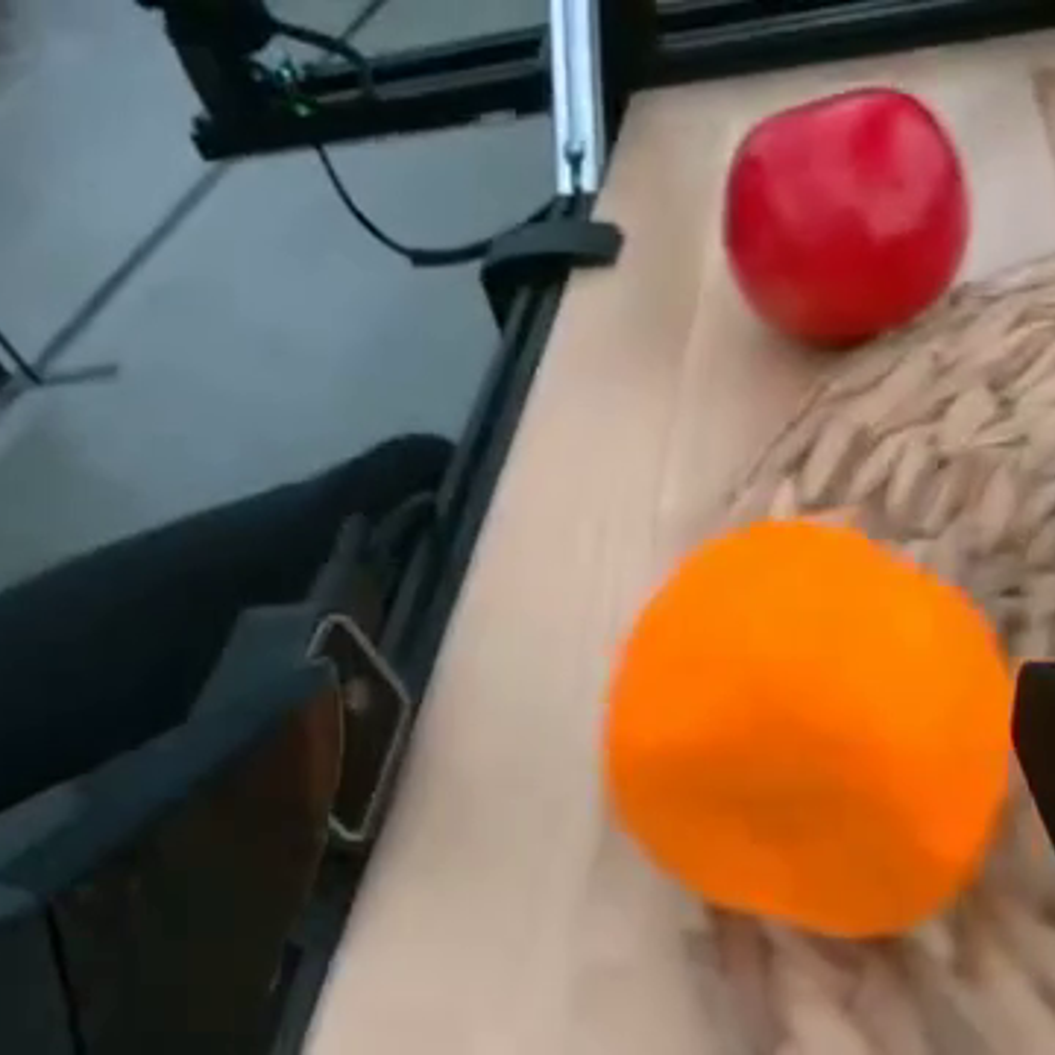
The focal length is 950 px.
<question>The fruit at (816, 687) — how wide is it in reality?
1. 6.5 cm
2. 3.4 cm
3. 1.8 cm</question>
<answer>1. 6.5 cm</answer>
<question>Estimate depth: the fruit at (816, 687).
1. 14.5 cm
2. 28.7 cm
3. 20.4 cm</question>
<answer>1. 14.5 cm</answer>
